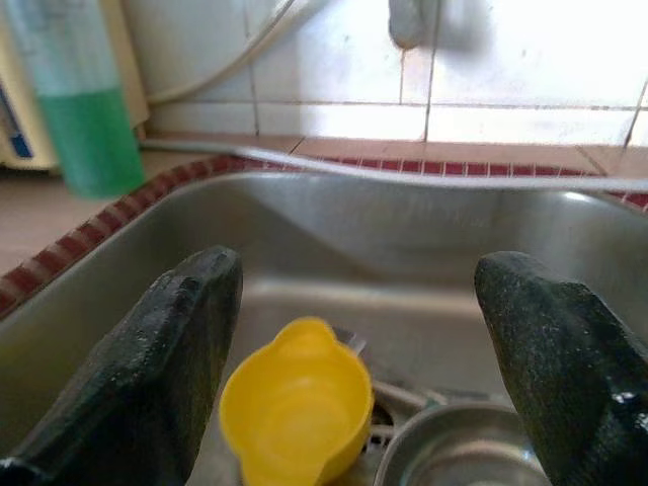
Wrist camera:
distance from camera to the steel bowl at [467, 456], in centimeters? Approx. 27.6 cm.
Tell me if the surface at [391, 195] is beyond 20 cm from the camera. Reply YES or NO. YES.
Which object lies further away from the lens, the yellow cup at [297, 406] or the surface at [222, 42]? The surface at [222, 42].
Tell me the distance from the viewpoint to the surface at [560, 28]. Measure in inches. Approx. 13.7 in.
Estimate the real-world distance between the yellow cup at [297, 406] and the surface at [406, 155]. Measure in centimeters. Approx. 24.5 cm.
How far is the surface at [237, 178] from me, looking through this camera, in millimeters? Approx. 387 mm.
